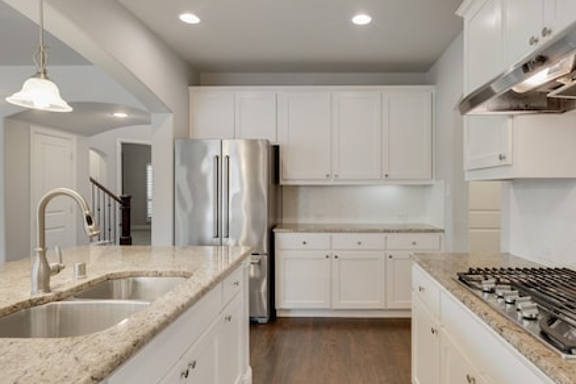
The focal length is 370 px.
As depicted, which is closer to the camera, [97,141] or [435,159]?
[435,159]

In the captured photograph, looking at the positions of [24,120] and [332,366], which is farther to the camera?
[24,120]

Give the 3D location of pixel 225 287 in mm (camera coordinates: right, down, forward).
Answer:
(-307, 485, 1956)

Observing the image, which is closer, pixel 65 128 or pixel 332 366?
pixel 332 366

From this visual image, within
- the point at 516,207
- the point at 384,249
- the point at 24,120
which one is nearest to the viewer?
the point at 516,207

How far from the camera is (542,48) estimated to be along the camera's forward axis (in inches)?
41.9

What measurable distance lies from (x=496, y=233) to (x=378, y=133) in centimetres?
148

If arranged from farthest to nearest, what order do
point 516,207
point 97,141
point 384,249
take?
point 97,141, point 384,249, point 516,207

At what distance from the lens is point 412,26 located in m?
2.88

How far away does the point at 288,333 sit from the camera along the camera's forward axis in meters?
3.35

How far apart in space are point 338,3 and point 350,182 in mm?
1781

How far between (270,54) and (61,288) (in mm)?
2768

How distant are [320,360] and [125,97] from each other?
10.3ft

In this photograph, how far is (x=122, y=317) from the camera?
1.51 meters

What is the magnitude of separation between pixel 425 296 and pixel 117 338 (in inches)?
56.7

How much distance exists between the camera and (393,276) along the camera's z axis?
353 cm

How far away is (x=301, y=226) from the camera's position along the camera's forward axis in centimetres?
388

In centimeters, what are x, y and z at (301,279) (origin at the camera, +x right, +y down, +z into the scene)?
(15, 85, 366)

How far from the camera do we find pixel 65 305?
4.93 ft

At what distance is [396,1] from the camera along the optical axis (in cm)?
250

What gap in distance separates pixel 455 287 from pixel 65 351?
127cm

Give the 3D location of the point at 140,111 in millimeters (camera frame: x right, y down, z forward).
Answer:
(-1594, -892, 4254)

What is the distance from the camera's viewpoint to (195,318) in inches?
59.4
